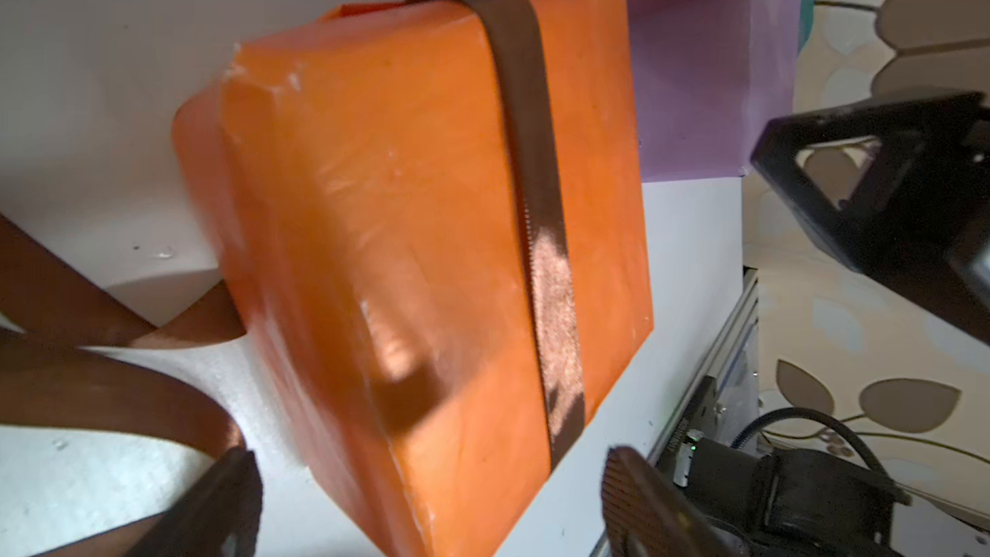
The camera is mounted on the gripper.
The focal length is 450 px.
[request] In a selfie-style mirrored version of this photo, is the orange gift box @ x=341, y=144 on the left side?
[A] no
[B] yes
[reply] A
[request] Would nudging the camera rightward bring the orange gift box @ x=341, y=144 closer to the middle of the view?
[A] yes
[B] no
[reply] B
